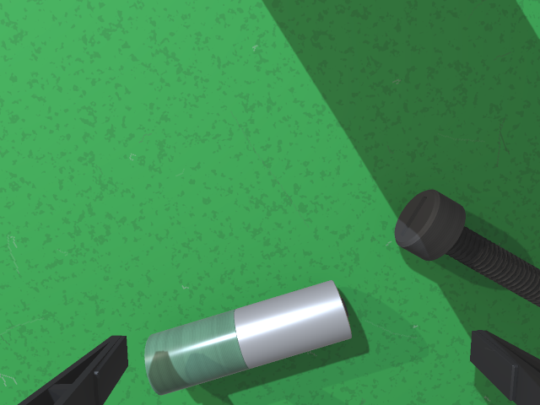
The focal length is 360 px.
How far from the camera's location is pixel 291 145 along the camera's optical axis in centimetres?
13.3

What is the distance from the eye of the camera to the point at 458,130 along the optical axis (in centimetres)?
13.4

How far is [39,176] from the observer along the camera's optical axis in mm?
132

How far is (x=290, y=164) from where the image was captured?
5.27 inches

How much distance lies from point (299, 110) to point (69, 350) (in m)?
0.127

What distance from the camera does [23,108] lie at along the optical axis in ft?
0.421

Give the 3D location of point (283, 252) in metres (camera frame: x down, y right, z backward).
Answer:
(0.019, 0.005, -0.138)

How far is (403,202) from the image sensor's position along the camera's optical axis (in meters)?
0.137

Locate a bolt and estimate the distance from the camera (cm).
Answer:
(442, 228), 11.5 cm

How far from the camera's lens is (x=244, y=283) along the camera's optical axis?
139mm

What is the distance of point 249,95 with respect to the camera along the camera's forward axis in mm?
130

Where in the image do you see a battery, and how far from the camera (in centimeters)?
(246, 337), 12.1 centimeters

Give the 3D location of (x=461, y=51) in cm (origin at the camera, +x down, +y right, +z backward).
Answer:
(-5.4, 6.9, -13.0)

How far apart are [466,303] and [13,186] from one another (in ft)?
0.581

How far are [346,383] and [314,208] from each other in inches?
2.86

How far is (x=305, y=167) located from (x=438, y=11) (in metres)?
0.072
